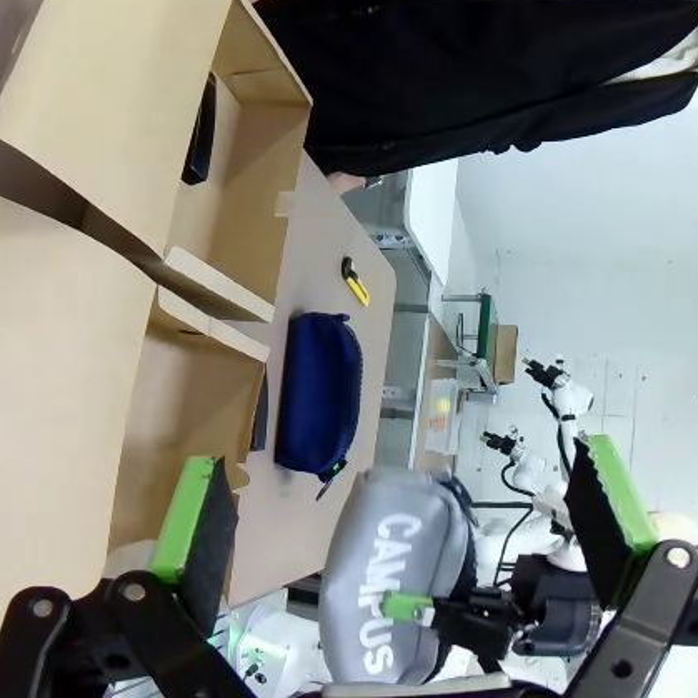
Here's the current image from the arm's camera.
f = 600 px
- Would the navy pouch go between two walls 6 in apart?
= yes
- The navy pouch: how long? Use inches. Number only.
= 8.4
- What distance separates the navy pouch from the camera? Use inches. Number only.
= 32.5
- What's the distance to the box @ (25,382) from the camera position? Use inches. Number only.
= 10.9
